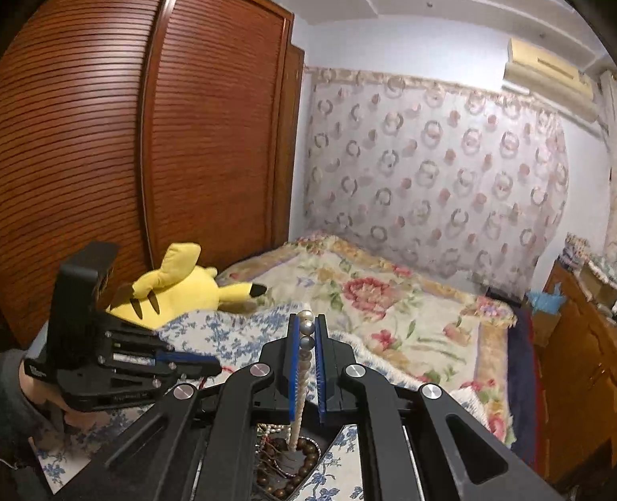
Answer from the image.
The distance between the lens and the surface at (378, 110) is 172 cm.
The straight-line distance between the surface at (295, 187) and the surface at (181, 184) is 155 cm.
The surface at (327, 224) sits 231 cm from the camera.
